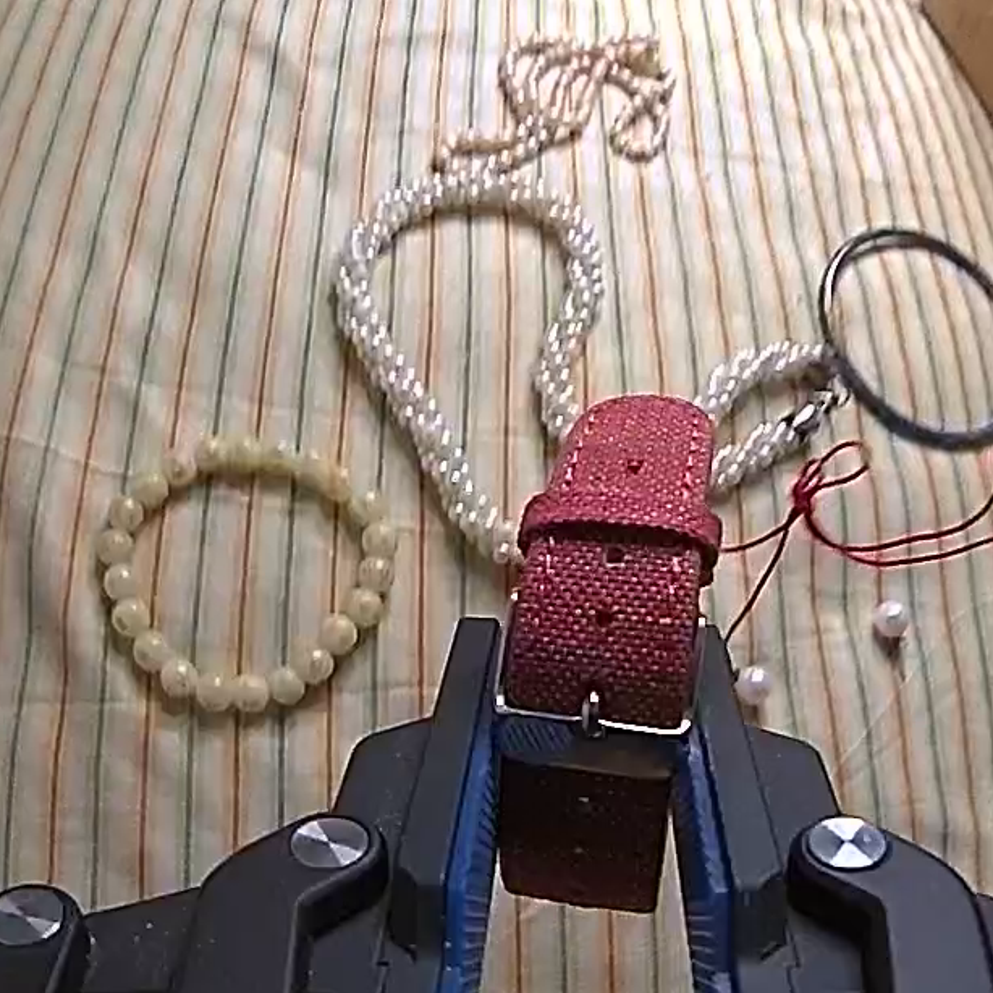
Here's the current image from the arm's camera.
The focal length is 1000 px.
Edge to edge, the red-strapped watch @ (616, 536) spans 1.9 cm.
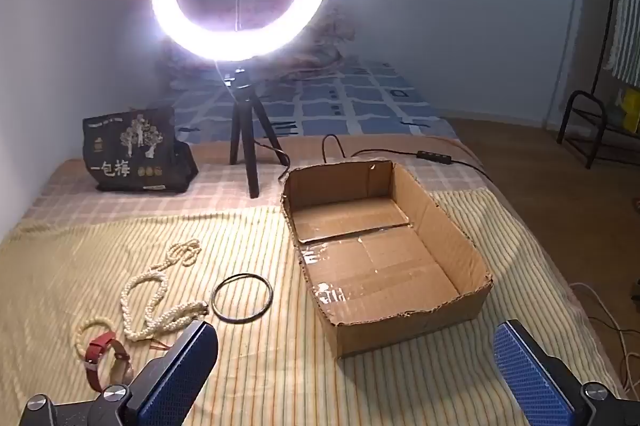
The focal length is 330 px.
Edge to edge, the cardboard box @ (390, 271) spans 18.2 cm.
